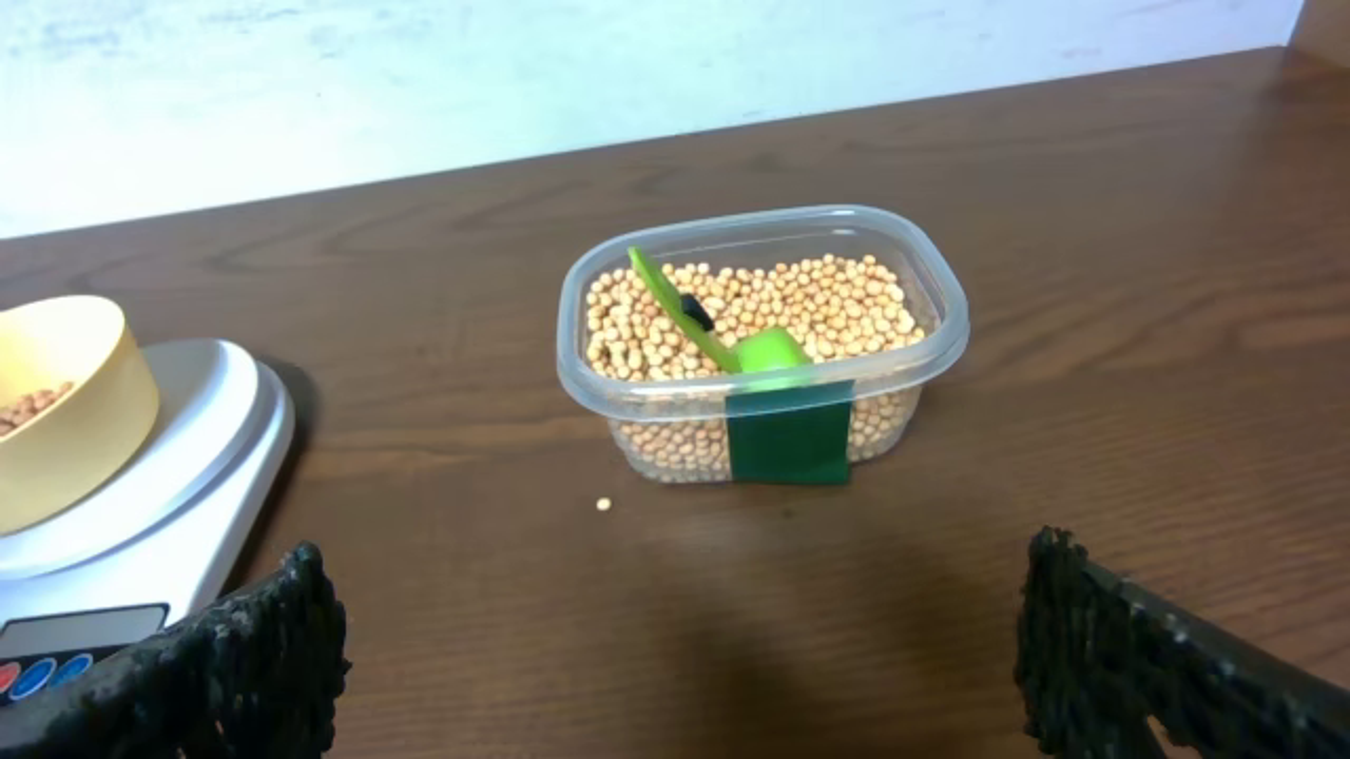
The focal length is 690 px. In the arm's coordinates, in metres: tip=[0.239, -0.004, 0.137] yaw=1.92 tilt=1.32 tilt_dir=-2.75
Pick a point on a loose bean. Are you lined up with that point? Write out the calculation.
Loose bean: pixel (606, 502)
Going straight down, the gripper lands: below the image
Offset right in the image ≈ -0.049 m
Offset up in the image ≈ 0.142 m
Image right, in the arm's axes = (cos(yaw), sin(yaw)) = (cos(1.92), sin(1.92)) = (-0.342, 0.940)
Image up, in the arm's axes = (-sin(yaw), cos(yaw)) = (-0.940, -0.342)
Move = offset right * image right + offset up * image up = -0.049 * (-0.342, 0.940) + 0.142 * (-0.940, -0.342) = (-0.117, -0.095) m
Goal = tip + move = (0.239, -0.004) + (-0.117, -0.095) = (0.122, -0.099) m
Length of the move = sqrt((-0.117)^2 + (-0.095)^2) = 0.151 m
Lined up (within 0.02 m)? 0.151 >= 0.02, so no
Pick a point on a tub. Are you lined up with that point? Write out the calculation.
Tub: pixel (789, 431)
Going straight down, the gripper lands: below the image
Offset right in the image ≈ 0.030 m
Offset up in the image ≈ 0.136 m
Image right, in the arm's axes = (cos(yaw), sin(yaw)) = (cos(1.92), sin(1.92)) = (-0.342, 0.940)
Image up, in the arm's axes = (-sin(yaw), cos(yaw)) = (-0.940, -0.342)
Move = offset right * image right + offset up * image up = 0.030 * (-0.342, 0.940) + 0.136 * (-0.940, -0.342) = (-0.138, -0.018) m
Goal = tip + move = (0.239, -0.004) + (-0.138, -0.018) = (0.101, -0.022) m
Length of the move = sqrt((-0.138)^2 + (-0.018)^2) = 0.139 m
Lined up (within 0.02 m)? 0.139 >= 0.02, so no
